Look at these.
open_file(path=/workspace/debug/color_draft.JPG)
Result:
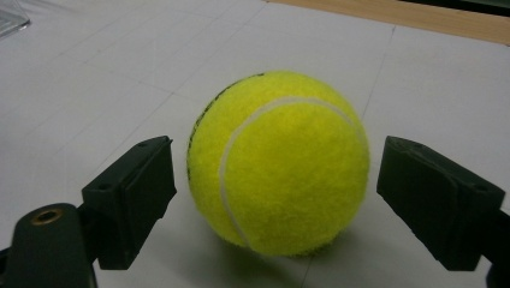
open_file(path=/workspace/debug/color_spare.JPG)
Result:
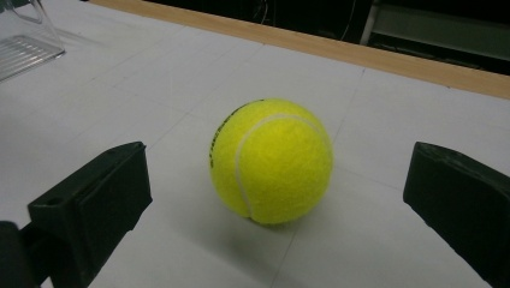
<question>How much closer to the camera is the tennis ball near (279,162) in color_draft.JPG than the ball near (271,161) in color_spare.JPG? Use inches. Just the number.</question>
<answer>1.7</answer>
